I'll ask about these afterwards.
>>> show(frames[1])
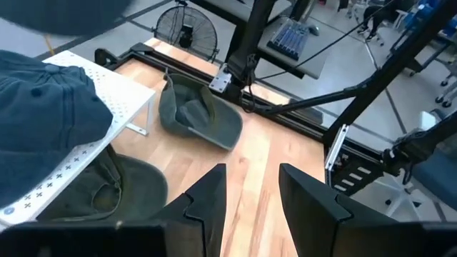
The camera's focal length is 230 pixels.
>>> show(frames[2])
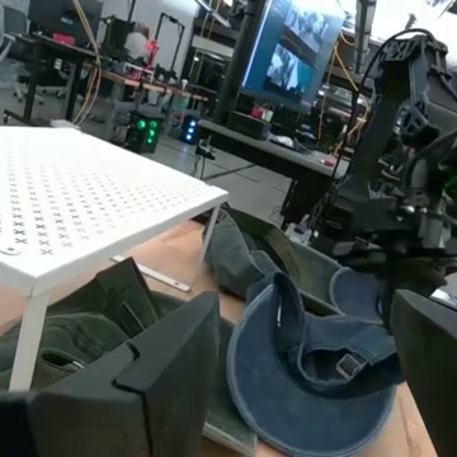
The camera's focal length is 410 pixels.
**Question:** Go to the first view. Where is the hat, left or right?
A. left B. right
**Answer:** A

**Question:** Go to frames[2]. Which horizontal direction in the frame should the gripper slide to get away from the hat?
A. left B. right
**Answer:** A

